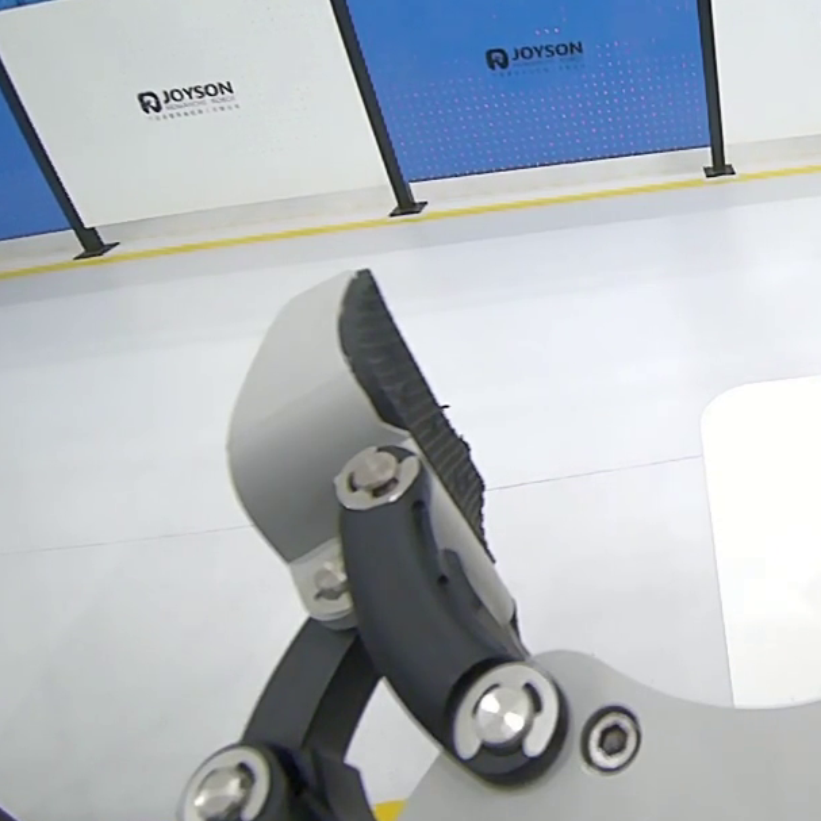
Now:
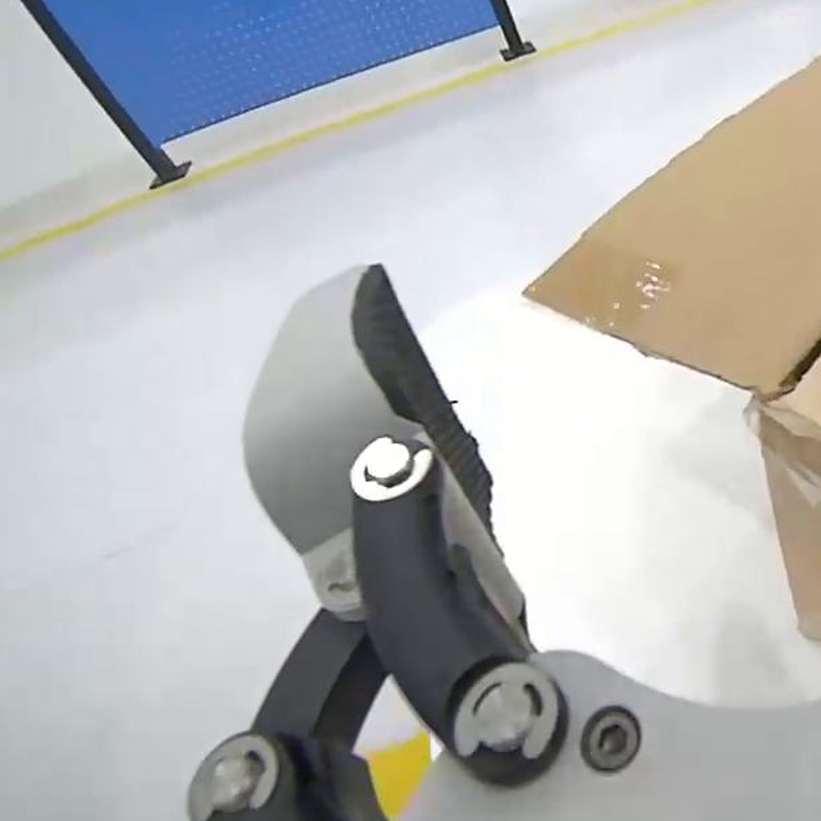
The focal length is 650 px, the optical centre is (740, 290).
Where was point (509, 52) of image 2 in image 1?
[711, 170]
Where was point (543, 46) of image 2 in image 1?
[741, 171]
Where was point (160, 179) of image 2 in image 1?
[399, 210]
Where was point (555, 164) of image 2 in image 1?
[736, 277]
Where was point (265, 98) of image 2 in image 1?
[503, 165]
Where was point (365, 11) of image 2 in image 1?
[605, 113]
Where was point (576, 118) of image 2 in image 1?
[762, 240]
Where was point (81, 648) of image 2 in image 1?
[226, 599]
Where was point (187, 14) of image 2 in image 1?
[467, 86]
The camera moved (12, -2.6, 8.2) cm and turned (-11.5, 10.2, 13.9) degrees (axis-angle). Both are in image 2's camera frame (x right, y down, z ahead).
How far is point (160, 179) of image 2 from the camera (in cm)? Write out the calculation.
In image 1: (399, 210)
Lens distortion: too large to triangulate
Depth ~ 228.7 cm
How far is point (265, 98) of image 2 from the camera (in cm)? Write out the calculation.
In image 1: (503, 165)
Lens distortion: too large to triangulate
Depth ~ 234.2 cm
